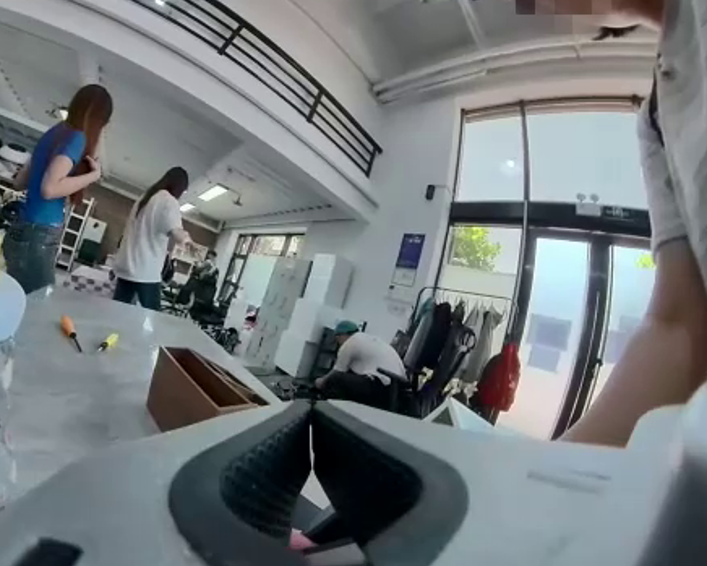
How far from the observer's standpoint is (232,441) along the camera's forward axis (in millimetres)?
65

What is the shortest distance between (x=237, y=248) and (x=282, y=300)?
2501 mm

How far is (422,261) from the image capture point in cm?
291.4

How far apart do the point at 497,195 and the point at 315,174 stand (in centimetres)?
223.0

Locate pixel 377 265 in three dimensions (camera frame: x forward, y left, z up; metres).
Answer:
(3.253, -0.313, 0.235)

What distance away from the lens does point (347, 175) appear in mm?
3017

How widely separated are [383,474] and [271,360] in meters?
3.613

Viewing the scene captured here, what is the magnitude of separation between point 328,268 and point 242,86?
2313 millimetres

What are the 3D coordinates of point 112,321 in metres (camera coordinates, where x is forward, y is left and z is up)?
(0.528, 0.725, -0.123)

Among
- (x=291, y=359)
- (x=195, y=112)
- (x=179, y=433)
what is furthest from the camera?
(x=291, y=359)

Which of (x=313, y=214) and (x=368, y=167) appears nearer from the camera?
(x=368, y=167)

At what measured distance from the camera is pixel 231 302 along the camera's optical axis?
449.3cm

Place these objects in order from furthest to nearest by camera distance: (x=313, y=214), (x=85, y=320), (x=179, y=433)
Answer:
(x=313, y=214) → (x=85, y=320) → (x=179, y=433)

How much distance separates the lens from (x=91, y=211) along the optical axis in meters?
3.523

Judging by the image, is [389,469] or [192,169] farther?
[192,169]

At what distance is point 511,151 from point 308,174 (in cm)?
265.4

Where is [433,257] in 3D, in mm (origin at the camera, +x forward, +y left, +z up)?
(2882, -949, 303)

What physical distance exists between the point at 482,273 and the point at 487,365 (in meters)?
1.131

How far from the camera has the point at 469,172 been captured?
309.2 centimetres

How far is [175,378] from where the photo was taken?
27.3 centimetres

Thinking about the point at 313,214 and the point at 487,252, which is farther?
the point at 313,214

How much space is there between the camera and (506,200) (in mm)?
2734

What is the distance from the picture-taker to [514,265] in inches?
101.66
